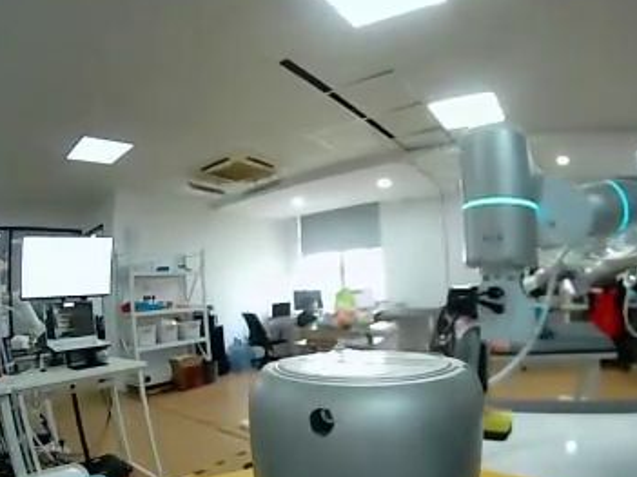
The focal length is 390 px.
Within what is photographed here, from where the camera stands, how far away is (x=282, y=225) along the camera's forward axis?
6.731m

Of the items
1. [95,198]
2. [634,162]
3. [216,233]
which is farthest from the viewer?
[216,233]

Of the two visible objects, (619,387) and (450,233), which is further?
(450,233)

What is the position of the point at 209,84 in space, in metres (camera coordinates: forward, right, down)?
(2.679, -0.842, -1.186)

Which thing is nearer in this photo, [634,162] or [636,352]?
[636,352]

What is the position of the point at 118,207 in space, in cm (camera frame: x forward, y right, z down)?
(466.0, -267.3, -51.2)

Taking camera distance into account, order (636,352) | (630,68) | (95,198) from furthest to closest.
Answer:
1. (95,198)
2. (636,352)
3. (630,68)

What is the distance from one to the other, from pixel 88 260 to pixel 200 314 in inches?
130.85

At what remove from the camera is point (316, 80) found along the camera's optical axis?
2757 mm

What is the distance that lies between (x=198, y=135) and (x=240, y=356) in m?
3.273

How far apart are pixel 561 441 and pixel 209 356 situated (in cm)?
502.6

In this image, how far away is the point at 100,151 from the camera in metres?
3.405

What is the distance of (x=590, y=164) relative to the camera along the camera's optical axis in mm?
3853

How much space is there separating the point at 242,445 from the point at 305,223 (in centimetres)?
423.8

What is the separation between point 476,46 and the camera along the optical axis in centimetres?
224.2

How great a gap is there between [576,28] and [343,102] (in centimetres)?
192.0

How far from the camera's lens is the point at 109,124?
2974 mm

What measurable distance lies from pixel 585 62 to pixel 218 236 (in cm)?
520.2

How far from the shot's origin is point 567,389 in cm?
269.3

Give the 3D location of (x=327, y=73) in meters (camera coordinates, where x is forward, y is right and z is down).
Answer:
(2.682, 0.031, -1.237)

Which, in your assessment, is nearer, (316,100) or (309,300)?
(316,100)

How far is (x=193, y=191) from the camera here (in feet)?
17.099

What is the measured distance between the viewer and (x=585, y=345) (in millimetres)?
1321
